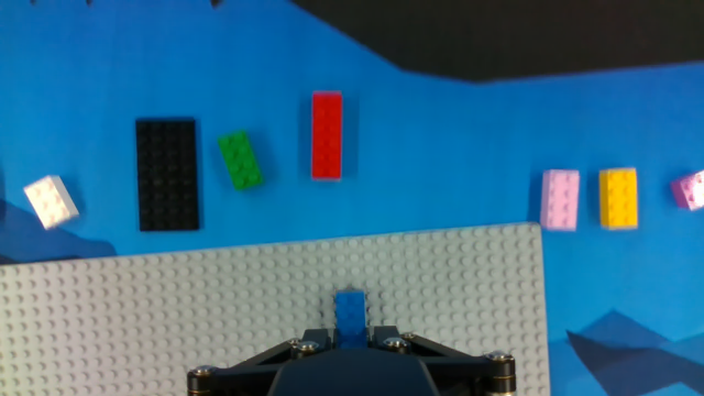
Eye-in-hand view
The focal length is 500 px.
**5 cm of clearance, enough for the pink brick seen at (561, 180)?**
yes

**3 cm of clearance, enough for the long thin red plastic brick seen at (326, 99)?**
yes

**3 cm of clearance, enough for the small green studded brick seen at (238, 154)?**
yes

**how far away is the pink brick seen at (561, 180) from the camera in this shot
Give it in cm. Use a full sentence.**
The estimated depth of the pink brick seen at (561, 180) from the camera is 28 cm.

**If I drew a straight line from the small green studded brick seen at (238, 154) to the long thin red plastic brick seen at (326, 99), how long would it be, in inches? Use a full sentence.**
The Euclidean distance from the small green studded brick seen at (238, 154) to the long thin red plastic brick seen at (326, 99) measures 2 in.

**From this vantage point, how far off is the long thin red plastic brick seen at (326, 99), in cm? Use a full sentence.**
The long thin red plastic brick seen at (326, 99) has a depth from the camera of 27 cm.

